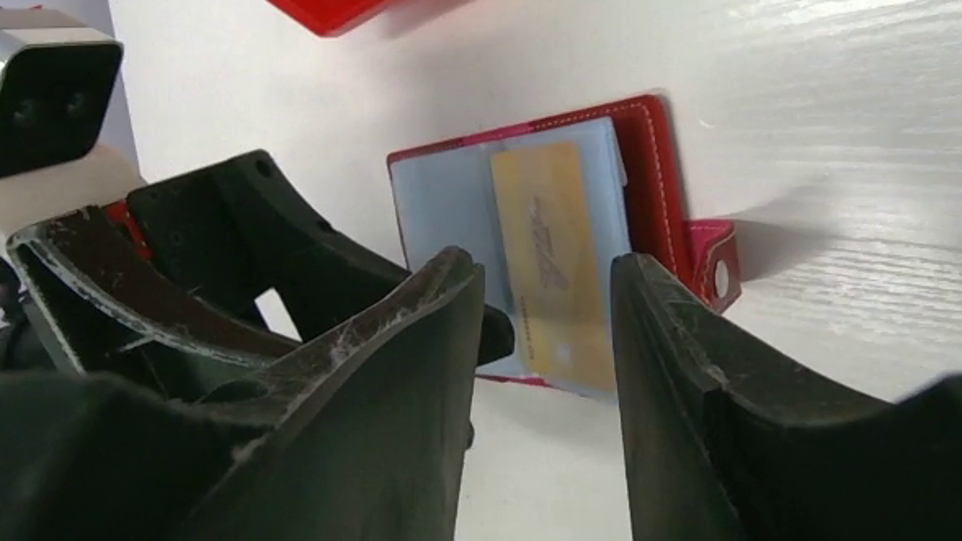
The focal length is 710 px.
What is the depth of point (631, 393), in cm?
11.8
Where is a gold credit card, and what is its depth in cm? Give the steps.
Position in the image: (538, 174)
Opposite edges: (532, 147), (573, 384)
Apparent span = sqrt((573 - 532)**2 + (384 - 147)**2) = 241 px
Real span ~ 8.7 cm
Depth = focal length * real span / apparent span = 710 * 8.7 / 241 = 25.6 cm
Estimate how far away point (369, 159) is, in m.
0.35
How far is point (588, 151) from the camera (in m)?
0.23
